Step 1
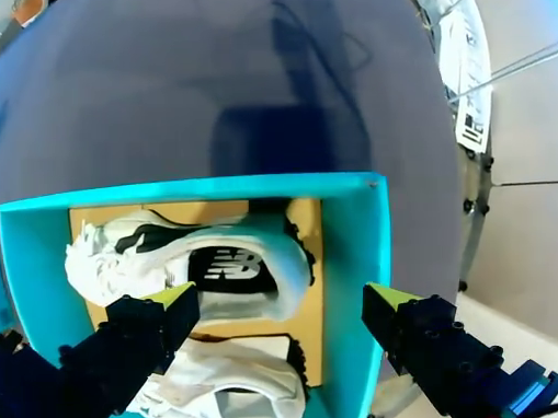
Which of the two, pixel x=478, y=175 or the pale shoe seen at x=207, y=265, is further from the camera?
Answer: Pixel x=478, y=175
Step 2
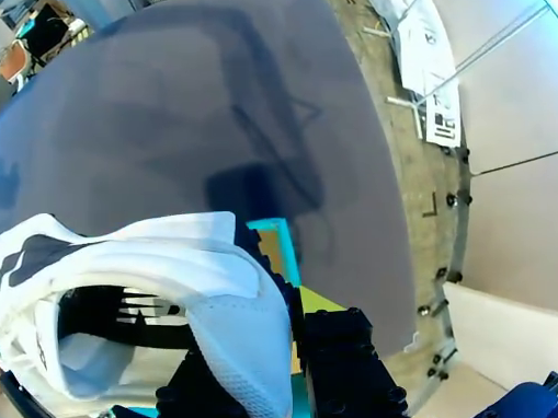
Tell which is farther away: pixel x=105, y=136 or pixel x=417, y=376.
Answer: Pixel x=417, y=376
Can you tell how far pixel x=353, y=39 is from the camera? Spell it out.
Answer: One hundred twenty-three centimetres
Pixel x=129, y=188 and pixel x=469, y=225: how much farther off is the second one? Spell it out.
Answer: Seventy-six centimetres
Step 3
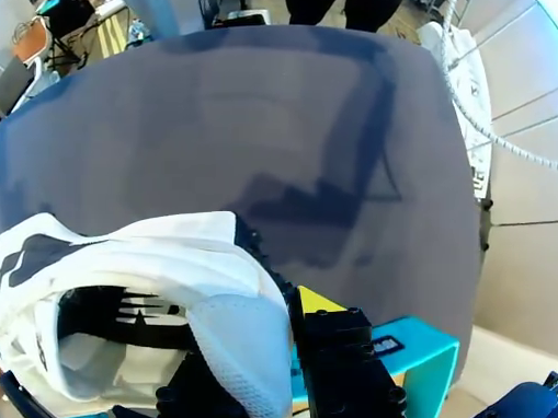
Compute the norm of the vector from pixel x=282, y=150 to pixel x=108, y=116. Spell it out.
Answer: Thirty-six centimetres
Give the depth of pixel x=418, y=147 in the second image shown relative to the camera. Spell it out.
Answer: One hundred twenty-two centimetres
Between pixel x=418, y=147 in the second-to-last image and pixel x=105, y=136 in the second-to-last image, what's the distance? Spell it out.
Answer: One hundred fifty-one centimetres
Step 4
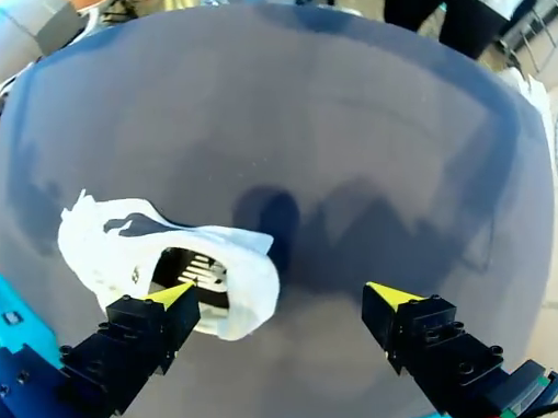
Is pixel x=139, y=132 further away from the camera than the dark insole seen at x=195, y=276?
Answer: Yes
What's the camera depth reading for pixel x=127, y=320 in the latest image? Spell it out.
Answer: Six centimetres
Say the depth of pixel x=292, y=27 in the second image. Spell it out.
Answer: Forty centimetres
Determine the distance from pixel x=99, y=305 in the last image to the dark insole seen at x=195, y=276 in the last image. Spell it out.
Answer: Twenty centimetres
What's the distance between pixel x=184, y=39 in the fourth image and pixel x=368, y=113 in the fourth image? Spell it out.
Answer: Twenty-nine centimetres
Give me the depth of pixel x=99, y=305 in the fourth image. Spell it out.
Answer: Twenty-four centimetres
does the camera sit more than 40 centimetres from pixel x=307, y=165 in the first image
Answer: No
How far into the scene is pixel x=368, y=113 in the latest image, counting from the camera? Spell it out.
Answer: Twenty-five centimetres
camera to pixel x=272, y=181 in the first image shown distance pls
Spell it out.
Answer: Twelve centimetres
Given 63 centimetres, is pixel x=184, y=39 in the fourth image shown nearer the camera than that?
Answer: Yes
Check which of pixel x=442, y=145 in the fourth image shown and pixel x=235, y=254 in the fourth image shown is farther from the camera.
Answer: Pixel x=442, y=145 in the fourth image shown
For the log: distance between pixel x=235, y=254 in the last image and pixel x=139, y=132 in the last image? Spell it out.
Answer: Twenty-two centimetres
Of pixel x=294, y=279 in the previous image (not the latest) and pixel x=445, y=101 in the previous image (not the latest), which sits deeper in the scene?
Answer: Pixel x=445, y=101 in the previous image (not the latest)
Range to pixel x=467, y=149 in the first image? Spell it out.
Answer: One hundred seven centimetres
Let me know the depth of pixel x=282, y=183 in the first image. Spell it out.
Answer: Twelve centimetres
